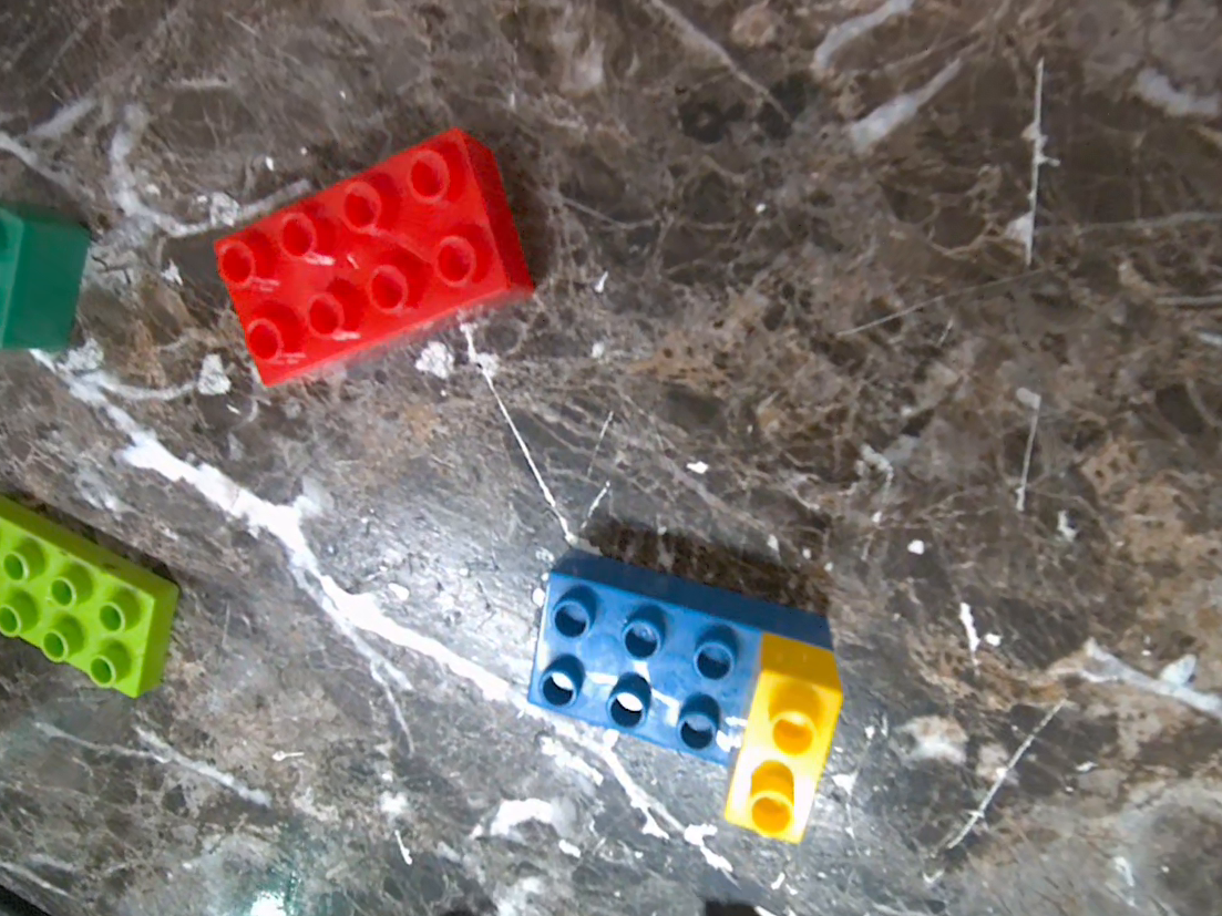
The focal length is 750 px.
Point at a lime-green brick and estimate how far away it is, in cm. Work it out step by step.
Position in the image: (63, 596)
Endpoints: (37, 644), (90, 541)
Size in pixels = sqrt((90 - 37)^2 + (644 - 541)^2) = 116 px
True size: about 3.1 cm
Distance = focal length * true size / size in pixels = 750 * 3.1 / 116 = 20.0 cm
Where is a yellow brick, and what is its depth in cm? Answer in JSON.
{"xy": [794, 707], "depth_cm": 13.8}
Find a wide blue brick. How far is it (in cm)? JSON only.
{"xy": [647, 656], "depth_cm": 16.2}
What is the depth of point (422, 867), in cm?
21.6
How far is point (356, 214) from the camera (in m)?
0.157
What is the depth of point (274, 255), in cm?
16.6
